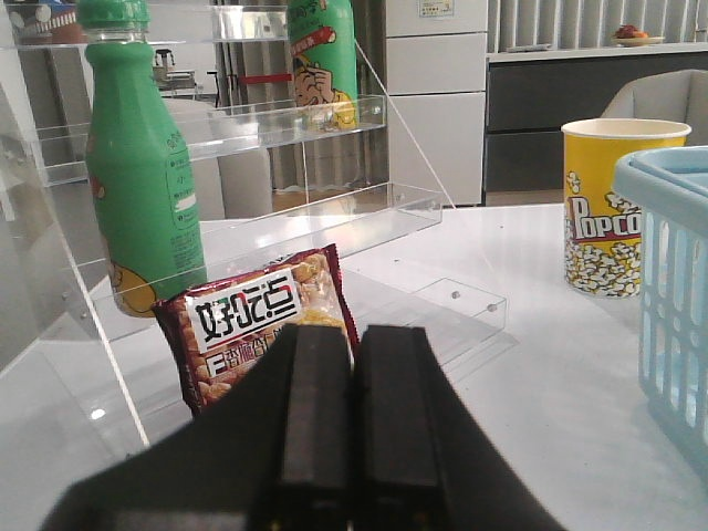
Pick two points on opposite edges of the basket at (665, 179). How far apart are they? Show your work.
True size ≈ 19.9 cm
Edge pixels: (660, 148), (660, 425)
Size in pixels = 425 - 148 = 277 px
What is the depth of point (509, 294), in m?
0.61
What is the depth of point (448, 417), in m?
0.08
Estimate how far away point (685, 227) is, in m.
0.29
